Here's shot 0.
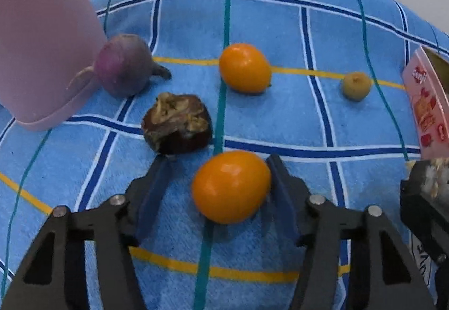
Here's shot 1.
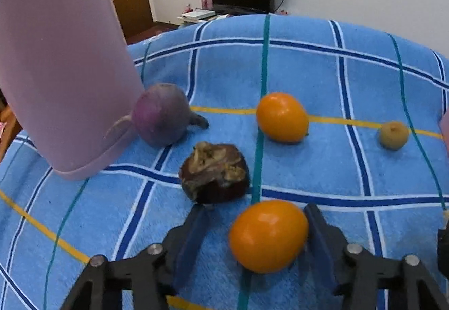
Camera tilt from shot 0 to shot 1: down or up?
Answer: up
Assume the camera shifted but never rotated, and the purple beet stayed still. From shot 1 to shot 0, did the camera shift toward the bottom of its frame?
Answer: yes
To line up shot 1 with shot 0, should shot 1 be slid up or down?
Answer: up
